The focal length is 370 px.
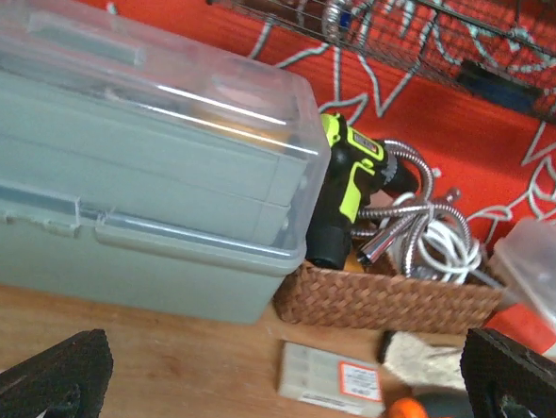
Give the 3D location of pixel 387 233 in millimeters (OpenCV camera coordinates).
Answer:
(121, 27, 404)

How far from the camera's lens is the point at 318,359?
1.152 ft

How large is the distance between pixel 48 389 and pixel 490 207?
634 mm

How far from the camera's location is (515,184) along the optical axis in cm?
55.5

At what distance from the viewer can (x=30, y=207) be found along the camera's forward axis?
269 millimetres

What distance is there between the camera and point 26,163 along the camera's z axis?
0.850 ft

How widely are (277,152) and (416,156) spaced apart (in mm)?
284

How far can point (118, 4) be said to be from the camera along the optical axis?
0.422 m

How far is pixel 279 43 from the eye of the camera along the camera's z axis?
450mm

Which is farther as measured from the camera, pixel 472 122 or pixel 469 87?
pixel 472 122

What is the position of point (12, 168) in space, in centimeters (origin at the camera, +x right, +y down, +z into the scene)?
(-18.8, -2.9, 26.1)

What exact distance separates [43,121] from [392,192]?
1.326 ft

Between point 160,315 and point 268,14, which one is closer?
point 268,14

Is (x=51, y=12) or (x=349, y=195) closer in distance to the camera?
(x=51, y=12)

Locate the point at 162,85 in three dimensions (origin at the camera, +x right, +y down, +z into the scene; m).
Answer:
(-0.084, -0.090, 0.269)

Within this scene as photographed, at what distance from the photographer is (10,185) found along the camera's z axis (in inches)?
10.33

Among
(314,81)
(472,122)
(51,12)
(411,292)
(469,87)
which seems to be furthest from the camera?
(472,122)

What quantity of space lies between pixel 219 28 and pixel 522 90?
13.06 inches

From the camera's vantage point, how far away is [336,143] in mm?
426

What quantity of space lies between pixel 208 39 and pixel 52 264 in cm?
30.3

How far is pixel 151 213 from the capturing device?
0.287 metres

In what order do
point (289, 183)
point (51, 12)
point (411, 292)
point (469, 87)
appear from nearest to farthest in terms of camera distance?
point (289, 183), point (51, 12), point (469, 87), point (411, 292)

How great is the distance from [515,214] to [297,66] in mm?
422
